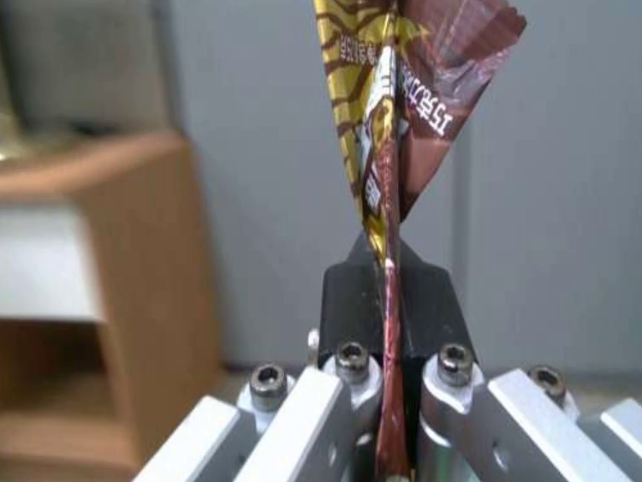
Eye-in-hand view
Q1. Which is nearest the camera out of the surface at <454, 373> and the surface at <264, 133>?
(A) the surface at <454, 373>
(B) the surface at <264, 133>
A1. A

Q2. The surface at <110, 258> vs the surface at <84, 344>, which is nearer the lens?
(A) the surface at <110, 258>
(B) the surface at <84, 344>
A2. A

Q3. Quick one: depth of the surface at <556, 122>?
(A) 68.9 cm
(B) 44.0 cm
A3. A

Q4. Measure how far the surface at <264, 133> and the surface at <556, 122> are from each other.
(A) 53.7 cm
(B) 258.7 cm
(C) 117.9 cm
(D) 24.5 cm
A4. A

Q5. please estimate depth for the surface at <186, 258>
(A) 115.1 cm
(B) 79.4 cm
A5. B

